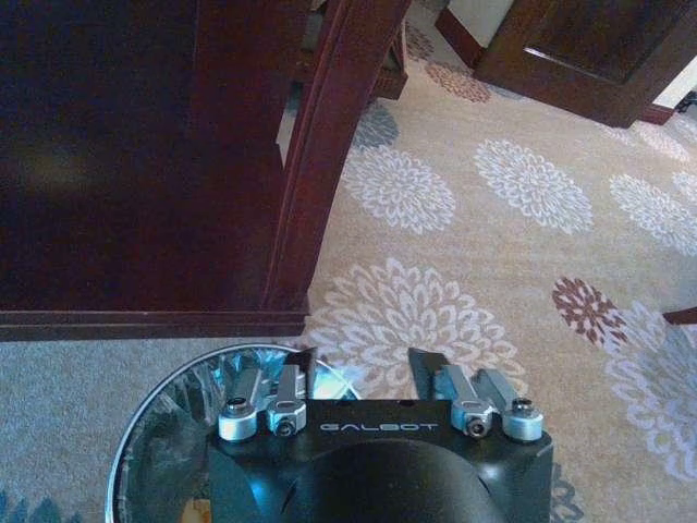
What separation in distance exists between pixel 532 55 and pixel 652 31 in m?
0.468

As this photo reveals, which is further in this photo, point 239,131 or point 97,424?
point 239,131

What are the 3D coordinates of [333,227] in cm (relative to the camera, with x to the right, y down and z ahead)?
(-2.2, -8.3, 94.8)

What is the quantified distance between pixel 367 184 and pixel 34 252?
0.722m

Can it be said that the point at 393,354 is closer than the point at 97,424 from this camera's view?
No

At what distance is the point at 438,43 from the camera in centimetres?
197.7

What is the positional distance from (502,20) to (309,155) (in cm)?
161.1

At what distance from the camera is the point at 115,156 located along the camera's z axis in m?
0.739

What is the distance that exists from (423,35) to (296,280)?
1759mm

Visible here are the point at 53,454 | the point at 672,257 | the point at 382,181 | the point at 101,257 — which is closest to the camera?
the point at 53,454

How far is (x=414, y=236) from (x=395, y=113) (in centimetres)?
56.3

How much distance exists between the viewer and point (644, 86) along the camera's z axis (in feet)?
6.206

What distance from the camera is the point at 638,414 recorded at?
0.879 meters

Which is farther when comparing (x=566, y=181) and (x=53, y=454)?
(x=566, y=181)

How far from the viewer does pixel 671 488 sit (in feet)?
2.572

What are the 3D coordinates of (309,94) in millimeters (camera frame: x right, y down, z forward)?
(-37, -185, 463)

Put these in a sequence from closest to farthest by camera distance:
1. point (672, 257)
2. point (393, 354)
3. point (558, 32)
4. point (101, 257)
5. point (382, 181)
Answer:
point (101, 257)
point (393, 354)
point (382, 181)
point (672, 257)
point (558, 32)

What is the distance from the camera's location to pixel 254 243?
74.6cm

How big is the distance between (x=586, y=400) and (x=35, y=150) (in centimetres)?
111.0

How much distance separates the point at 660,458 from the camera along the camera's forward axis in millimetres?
823

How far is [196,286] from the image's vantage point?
0.660 meters

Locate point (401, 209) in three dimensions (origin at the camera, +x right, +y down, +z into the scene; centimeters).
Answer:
(14.3, -13.6, 106.6)

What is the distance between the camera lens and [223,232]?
737 mm
